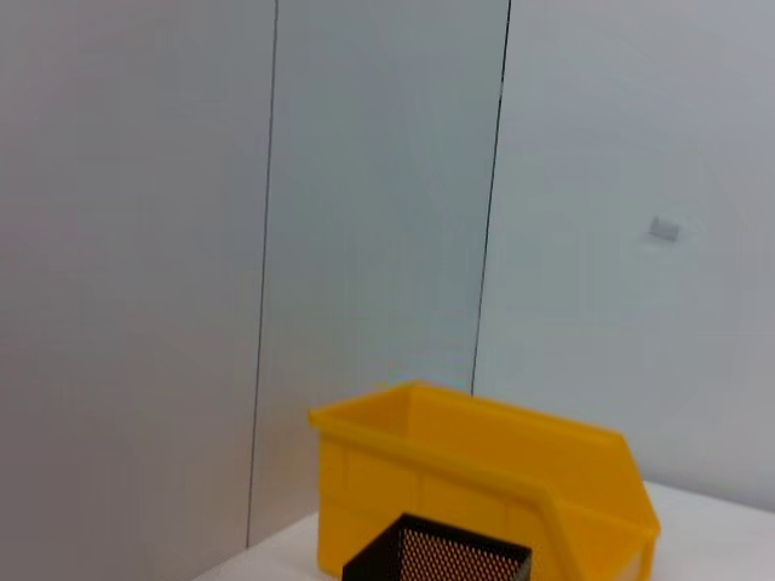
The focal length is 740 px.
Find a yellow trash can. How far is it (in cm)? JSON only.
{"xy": [483, 478], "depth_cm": 45.7}
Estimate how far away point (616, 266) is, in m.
0.828
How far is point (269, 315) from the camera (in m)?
0.564
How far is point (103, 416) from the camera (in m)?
0.444
